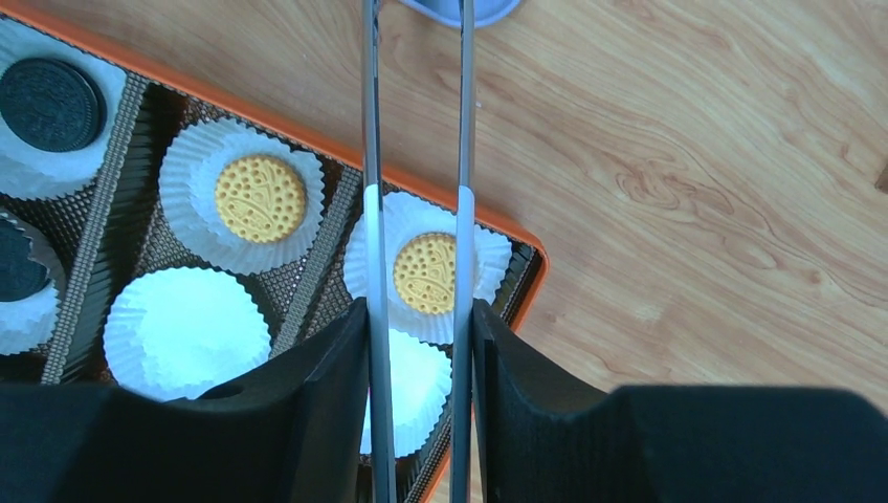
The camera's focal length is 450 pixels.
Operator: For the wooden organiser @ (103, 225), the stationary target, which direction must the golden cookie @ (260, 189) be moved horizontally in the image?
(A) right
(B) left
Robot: B
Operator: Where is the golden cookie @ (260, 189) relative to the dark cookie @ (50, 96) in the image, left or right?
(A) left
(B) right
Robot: B
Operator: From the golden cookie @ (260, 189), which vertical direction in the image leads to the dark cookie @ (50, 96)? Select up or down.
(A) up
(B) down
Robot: A
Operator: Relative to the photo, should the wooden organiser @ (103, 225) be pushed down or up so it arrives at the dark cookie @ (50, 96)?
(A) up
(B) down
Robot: A
